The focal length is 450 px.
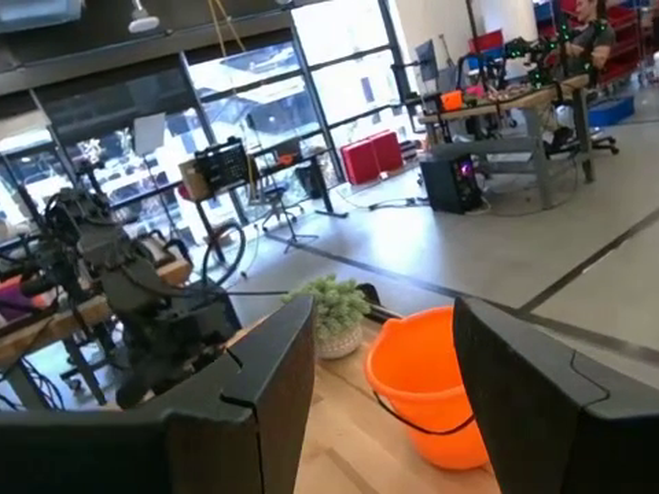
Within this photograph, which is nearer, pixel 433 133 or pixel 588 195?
pixel 588 195

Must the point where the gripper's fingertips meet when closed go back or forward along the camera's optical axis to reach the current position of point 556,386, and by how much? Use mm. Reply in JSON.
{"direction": "back", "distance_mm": 44}

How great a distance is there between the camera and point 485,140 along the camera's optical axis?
364.6 cm

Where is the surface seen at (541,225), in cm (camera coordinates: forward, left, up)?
(308.5, -150.8, 15.1)

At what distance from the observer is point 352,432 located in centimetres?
60.1

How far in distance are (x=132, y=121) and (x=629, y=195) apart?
4478mm

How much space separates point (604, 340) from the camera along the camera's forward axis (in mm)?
1809

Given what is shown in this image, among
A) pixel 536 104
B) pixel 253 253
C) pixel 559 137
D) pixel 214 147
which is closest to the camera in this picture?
pixel 536 104

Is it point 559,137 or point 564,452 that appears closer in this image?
point 564,452

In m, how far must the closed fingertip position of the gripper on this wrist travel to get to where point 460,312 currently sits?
0.01

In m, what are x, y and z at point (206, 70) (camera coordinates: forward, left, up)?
(4.812, 1.301, 1.878)

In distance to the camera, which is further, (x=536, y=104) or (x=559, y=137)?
(x=559, y=137)

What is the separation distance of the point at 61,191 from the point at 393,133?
5.12m

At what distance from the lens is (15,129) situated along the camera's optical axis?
419.2cm

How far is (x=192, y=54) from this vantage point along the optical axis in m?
4.73

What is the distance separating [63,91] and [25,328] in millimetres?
3517

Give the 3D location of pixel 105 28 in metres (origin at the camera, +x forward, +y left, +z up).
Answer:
(4.363, 2.144, 2.098)

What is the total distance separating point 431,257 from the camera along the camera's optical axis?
10.641 feet

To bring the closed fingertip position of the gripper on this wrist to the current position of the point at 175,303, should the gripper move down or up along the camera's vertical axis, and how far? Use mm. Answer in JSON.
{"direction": "down", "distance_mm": 56}

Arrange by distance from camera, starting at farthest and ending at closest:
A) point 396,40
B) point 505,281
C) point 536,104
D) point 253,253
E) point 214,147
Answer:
point 396,40
point 253,253
point 214,147
point 536,104
point 505,281

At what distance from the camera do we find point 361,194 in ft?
18.02

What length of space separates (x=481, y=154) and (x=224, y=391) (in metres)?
3.94

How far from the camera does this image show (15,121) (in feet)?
13.73

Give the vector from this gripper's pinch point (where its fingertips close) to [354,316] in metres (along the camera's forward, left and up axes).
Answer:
(0.635, -0.026, -0.097)

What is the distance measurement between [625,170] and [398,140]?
2690mm

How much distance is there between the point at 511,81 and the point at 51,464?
4.26m

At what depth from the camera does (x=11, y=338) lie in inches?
62.02
